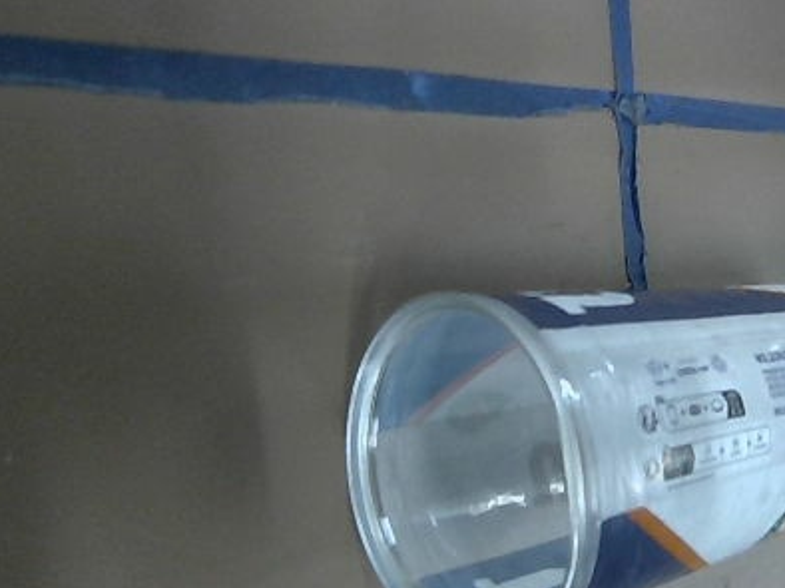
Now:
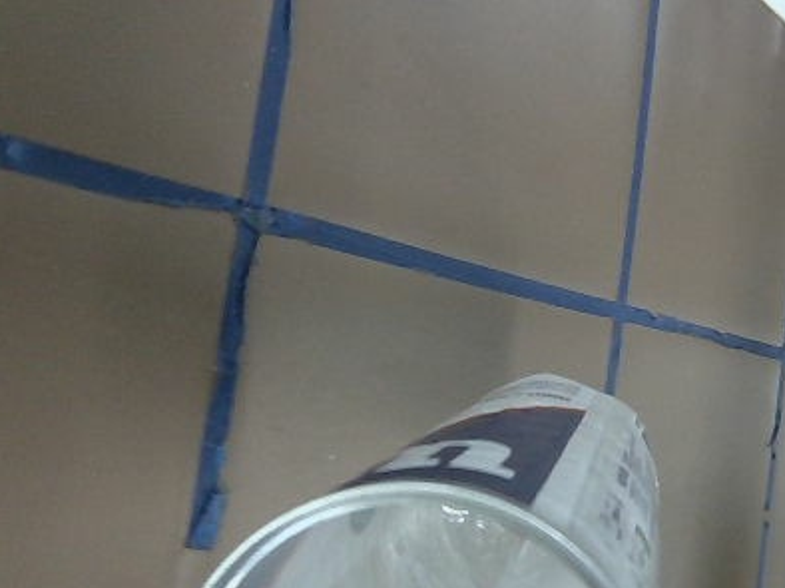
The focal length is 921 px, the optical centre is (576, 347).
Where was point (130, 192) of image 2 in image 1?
[522, 108]
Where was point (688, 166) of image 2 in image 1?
out of view
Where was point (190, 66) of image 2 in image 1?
out of view
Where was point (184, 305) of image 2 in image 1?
[590, 224]
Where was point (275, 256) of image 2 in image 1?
[654, 148]
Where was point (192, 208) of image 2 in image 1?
[576, 112]
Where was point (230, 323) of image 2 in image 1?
[630, 234]
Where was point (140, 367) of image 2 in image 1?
hidden
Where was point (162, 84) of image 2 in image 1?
out of view
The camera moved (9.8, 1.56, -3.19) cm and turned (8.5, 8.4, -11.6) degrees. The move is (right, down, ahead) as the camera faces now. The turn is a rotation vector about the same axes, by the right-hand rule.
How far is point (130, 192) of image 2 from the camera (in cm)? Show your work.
In image 1: (522, 108)
Lens distortion: small
With the camera's turn undone = (522, 108) rotated by (-8.5, -8.4, 11.6) degrees = (424, 227)
Parallax in x = 424 - 130 = 294 px
Pixels from centre = 424 - 576 = -152 px
Depth = (focal length * move right - pixels from centre * move ahead) / parallax = (921 * 9.8 - (-152) * (-3.19)) / 294 = (9025.8 - 484.88) / 294 = 8540.92 / 294 = 29.1 cm
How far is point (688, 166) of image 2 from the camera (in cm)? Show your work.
In image 1: out of view, so can't triangulate
Estimated depth: about 56.7 cm
